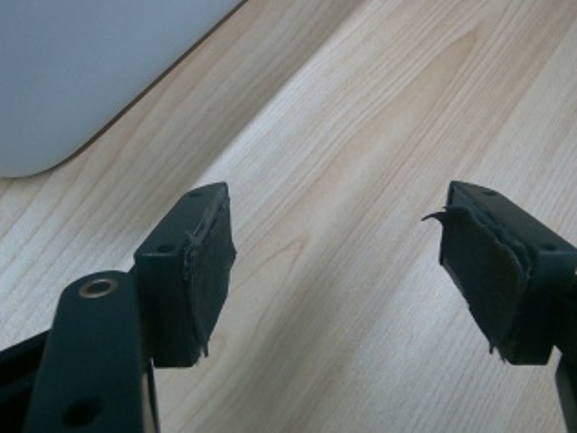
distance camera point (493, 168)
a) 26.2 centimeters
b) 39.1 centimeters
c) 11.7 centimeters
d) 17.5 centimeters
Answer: d)
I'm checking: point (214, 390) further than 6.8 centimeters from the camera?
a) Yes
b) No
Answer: a)
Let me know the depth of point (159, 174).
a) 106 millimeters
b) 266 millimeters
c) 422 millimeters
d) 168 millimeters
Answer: d)
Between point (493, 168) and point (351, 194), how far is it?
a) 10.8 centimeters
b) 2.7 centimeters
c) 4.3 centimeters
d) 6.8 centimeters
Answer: d)
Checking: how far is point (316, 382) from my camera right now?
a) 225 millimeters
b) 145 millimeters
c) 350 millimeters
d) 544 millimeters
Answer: b)
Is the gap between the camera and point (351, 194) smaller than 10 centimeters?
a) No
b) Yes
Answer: a)
